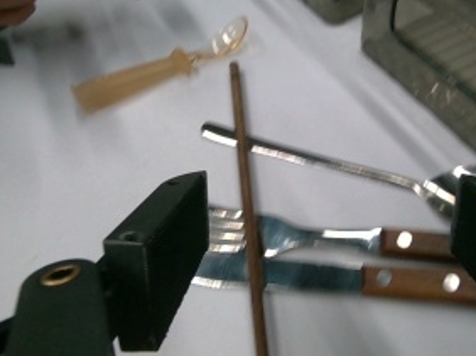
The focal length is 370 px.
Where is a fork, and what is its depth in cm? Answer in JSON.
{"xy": [404, 243], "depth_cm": 16.3}
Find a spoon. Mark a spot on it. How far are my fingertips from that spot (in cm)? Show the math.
Where the fingertips would meet: pixel (322, 195), depth ≈ 11.2 cm
Spoon: pixel (100, 91), depth ≈ 24.0 cm
Ahead = object depth − fingertip depth = 24.0 − 11.2 = 12.8 cm
Right of the fingertips ≈ -13.5 cm
Down from the fingertips ≈ -5.9 cm
Total distance = √(ahead² + right² + down²) = √(12.8² + (-13.5)² + (-5.9)²) = 19.5 cm
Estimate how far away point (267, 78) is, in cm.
24.9
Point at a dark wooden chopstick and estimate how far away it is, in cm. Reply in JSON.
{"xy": [255, 264], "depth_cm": 17.0}
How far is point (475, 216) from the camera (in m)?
0.09
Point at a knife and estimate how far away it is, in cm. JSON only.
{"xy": [446, 284], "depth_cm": 15.0}
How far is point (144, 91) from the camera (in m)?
0.25
